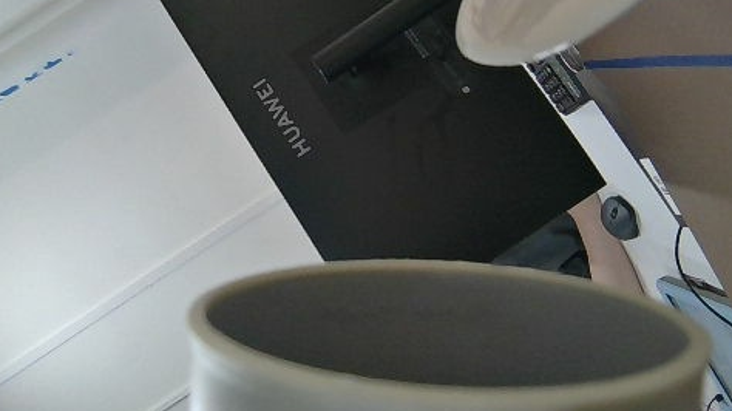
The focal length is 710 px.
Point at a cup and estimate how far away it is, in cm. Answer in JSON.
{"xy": [374, 396], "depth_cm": 8.5}
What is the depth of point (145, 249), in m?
2.517
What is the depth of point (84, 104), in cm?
243.0
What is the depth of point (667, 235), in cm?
112.8
